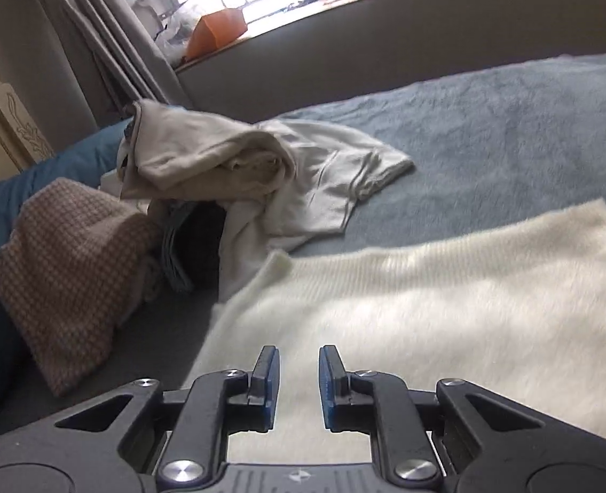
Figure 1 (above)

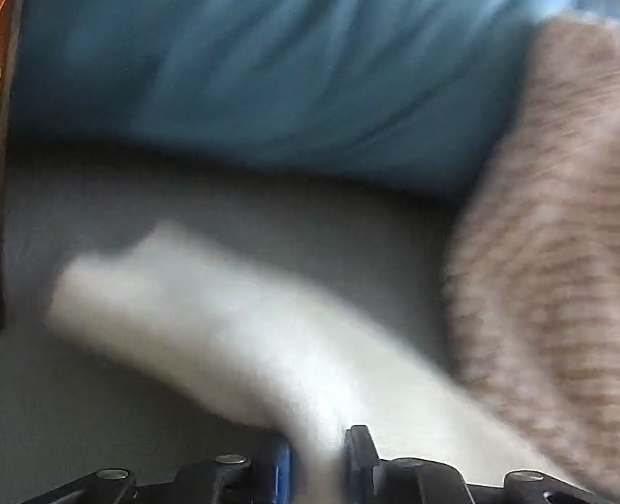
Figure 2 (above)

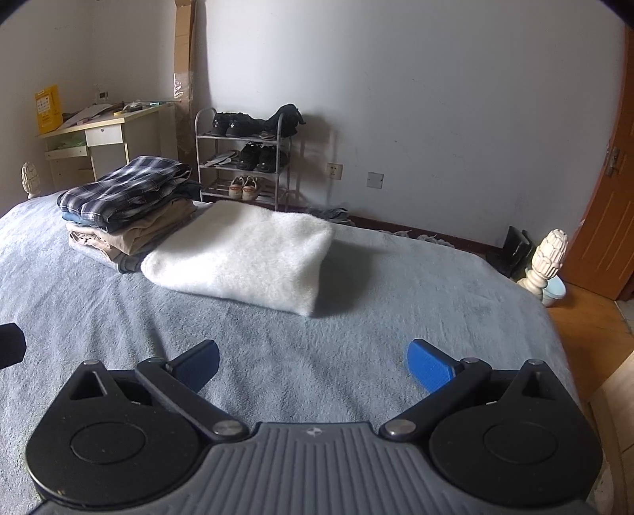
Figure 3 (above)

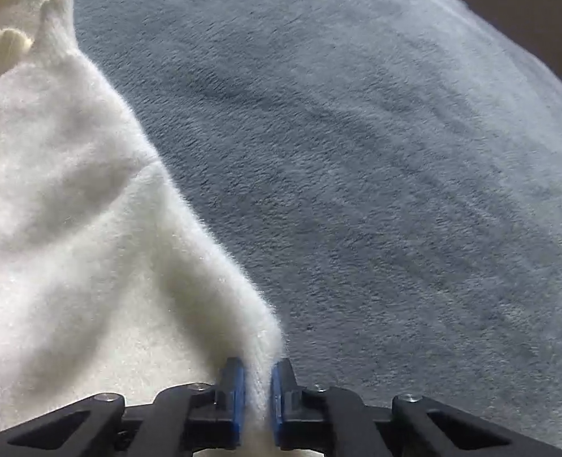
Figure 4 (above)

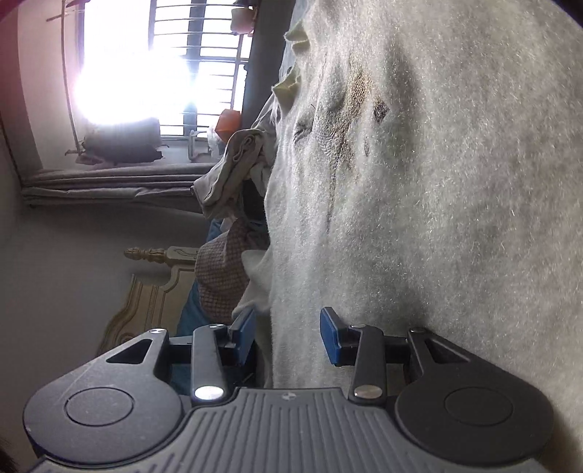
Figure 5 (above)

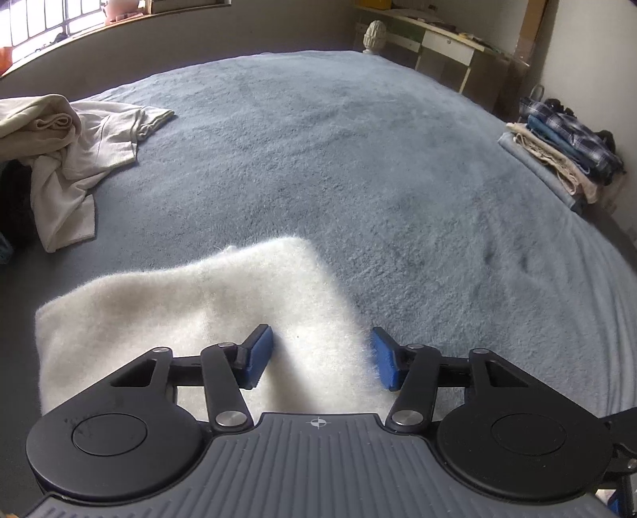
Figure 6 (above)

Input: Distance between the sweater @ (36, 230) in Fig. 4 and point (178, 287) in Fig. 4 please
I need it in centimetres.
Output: 6.3 centimetres.
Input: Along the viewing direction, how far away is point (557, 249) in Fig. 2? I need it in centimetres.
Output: 26.5 centimetres.
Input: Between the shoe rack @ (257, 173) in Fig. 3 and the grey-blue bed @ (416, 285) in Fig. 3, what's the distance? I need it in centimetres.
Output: 112.0 centimetres.
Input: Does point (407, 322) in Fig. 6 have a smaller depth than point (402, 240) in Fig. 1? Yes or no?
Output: Yes.
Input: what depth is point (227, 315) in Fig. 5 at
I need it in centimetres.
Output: 68.3 centimetres.
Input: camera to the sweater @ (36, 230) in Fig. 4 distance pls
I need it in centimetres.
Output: 14.6 centimetres.
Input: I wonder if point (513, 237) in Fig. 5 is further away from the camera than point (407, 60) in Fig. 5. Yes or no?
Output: No.
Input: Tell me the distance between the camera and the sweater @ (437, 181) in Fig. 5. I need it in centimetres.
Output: 8.0 centimetres.
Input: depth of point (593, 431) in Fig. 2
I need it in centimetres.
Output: 22.1 centimetres.
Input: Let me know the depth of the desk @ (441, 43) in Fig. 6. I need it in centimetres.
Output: 104.7 centimetres.
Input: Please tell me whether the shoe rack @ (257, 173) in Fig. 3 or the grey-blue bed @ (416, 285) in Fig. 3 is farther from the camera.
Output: The shoe rack.
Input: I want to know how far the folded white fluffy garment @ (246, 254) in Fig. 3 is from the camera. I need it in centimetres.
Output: 46.0 centimetres.
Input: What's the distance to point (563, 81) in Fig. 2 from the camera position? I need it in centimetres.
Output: 27.3 centimetres.
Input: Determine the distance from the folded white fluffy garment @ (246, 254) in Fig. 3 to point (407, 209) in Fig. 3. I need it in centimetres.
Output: 139.3 centimetres.
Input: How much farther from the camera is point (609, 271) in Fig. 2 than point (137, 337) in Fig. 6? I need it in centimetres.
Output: 11.0 centimetres.
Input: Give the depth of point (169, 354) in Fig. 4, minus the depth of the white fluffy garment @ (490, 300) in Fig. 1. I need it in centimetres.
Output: -16.1 centimetres.
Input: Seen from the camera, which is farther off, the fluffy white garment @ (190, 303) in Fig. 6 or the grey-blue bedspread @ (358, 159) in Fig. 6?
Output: The grey-blue bedspread.
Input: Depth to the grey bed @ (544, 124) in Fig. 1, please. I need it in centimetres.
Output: 47.5 centimetres.
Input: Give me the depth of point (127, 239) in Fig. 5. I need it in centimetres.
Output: 159.9 centimetres.
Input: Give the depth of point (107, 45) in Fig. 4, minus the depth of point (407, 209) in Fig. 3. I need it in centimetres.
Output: -139.6 centimetres.
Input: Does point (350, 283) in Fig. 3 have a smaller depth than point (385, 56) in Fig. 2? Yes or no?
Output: No.
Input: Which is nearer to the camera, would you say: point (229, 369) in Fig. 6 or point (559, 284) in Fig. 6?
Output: Point (229, 369) in Fig. 6.
